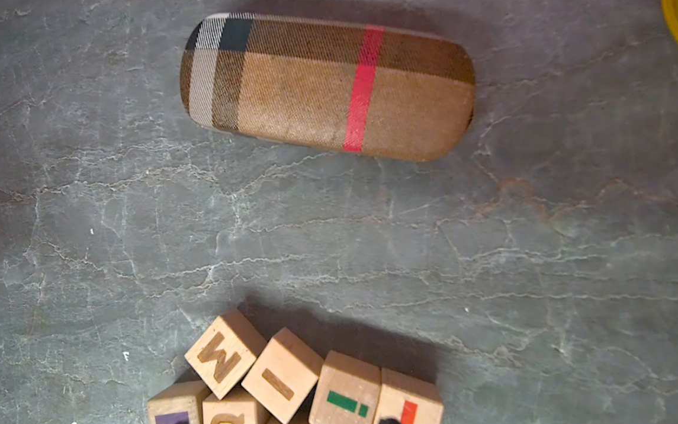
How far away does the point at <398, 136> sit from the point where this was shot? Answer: 0.207 m
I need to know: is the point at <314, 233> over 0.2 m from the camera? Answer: Yep
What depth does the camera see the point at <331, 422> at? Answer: 0.198 m
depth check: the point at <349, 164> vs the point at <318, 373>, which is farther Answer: The point at <349, 164>
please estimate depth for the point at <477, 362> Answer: 0.224 m
